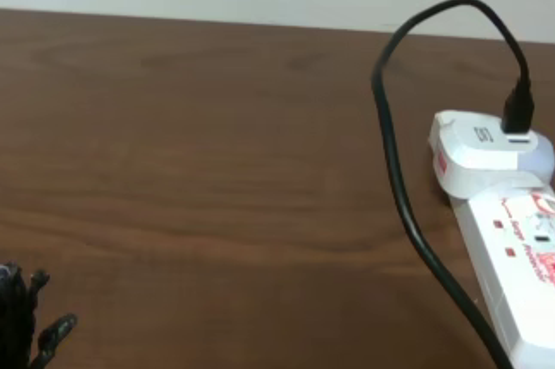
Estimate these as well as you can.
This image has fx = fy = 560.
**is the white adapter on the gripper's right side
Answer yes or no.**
yes

